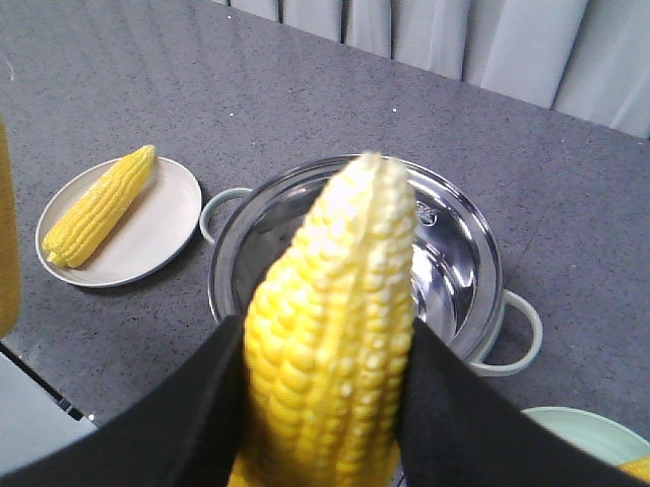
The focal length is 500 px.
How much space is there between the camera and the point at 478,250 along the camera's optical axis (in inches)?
17.47

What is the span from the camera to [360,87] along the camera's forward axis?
0.76 meters

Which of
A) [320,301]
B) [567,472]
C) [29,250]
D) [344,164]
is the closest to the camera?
[567,472]

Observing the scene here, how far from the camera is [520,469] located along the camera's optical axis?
2.56 inches

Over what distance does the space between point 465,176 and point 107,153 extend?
19.40 inches

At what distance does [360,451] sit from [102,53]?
3.093ft

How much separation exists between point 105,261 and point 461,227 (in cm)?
40.1

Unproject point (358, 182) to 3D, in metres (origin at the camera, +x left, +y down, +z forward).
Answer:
(-0.006, -0.009, 0.101)

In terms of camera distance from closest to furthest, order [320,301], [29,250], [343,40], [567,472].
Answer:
[567,472], [320,301], [29,250], [343,40]

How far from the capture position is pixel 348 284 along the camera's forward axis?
3.74 inches

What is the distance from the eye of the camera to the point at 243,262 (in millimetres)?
475

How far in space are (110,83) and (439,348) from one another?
858 millimetres

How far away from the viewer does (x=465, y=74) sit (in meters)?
0.78

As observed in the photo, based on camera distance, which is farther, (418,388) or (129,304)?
(129,304)

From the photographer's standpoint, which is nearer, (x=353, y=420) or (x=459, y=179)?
(x=353, y=420)

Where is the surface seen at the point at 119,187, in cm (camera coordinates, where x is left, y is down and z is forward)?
(25.1, -5.0, 61.2)

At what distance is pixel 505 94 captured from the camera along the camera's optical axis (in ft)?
2.40

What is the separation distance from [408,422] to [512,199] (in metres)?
0.54

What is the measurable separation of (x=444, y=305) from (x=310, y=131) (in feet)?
1.11

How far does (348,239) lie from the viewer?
0.10 meters

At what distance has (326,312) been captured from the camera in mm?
95

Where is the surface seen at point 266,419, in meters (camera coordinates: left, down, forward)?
(0.012, 0.038, 0.100)

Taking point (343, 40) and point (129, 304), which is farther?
point (343, 40)
